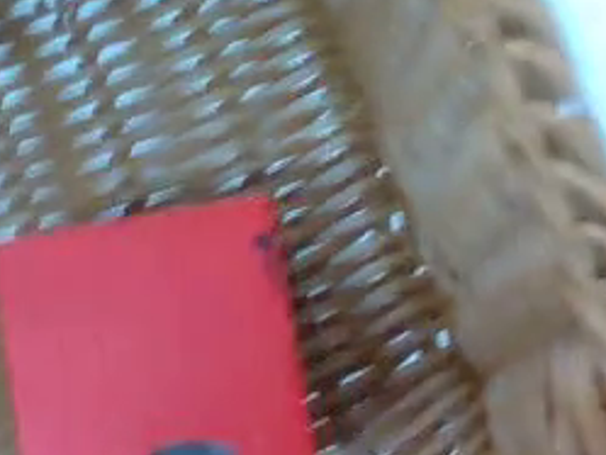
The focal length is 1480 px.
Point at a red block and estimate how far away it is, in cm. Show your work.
Pixel: (147, 324)
Edge pixels: (10, 386), (292, 344)
Size in the image = sqrt((292 - 10)^2 + (386 - 344)^2) = 285 px
Physical size ≈ 5.6 cm
Distance = focal length * physical size / size in the image = 1480 * 5.6 / 285 = 29.1 cm
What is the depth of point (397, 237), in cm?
41.2
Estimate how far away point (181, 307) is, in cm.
29.2
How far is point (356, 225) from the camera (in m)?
0.418
